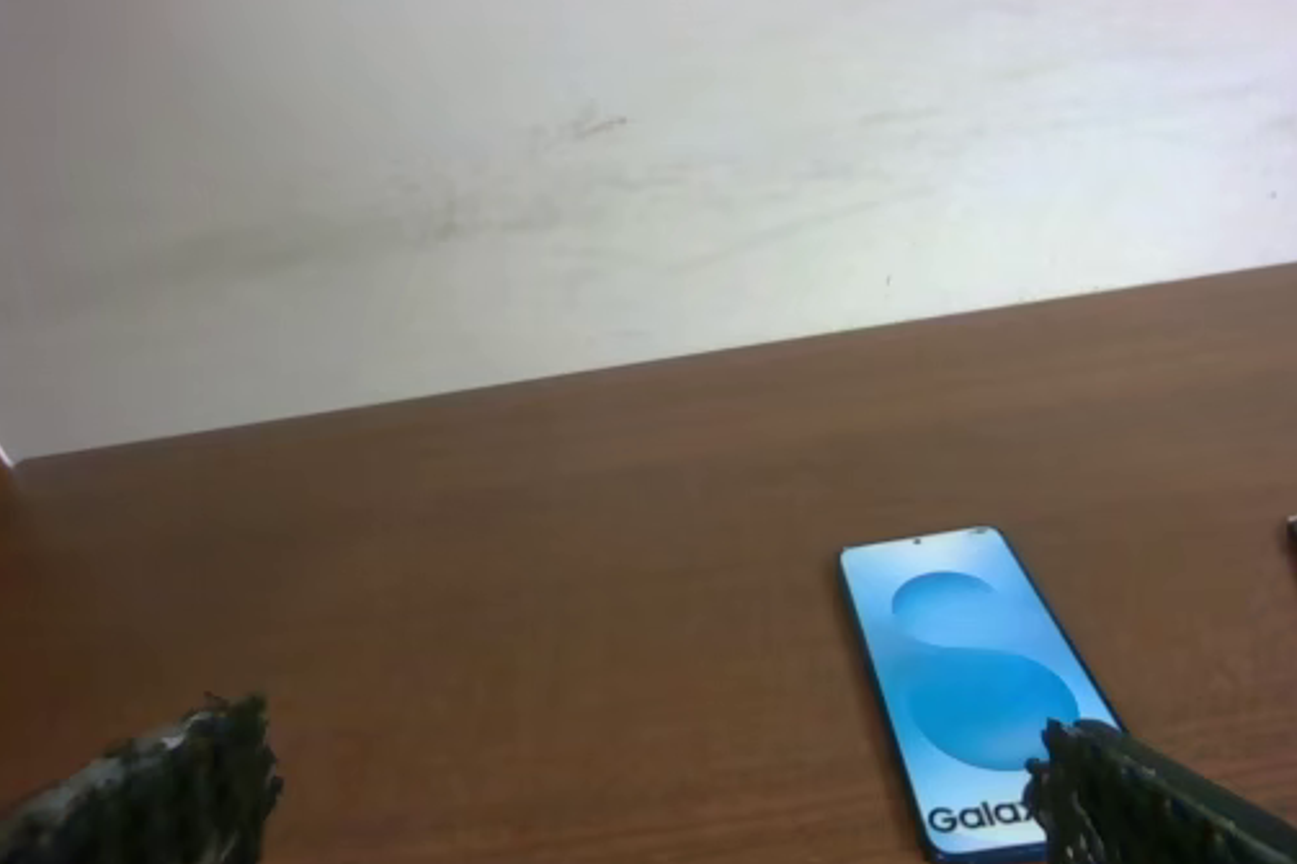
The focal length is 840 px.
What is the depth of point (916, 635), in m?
0.330
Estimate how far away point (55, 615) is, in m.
0.462
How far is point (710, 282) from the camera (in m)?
0.604
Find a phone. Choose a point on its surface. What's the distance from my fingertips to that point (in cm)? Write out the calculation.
Where the fingertips would meet: pixel (660, 756), depth: about 9.5 cm
Phone: pixel (973, 664), depth: about 31.2 cm
Ahead = object depth - fingertip depth = 31.2 - 9.5 = 21.7 cm
Right of the fingertips: about 11.5 cm
Down from the fingertips: about 4.2 cm
Straight-line distance = sqrt(ahead^2 + right^2 + down^2) = sqrt(21.7^2 + 11.5^2 + 4.2^2) = 24.9 cm
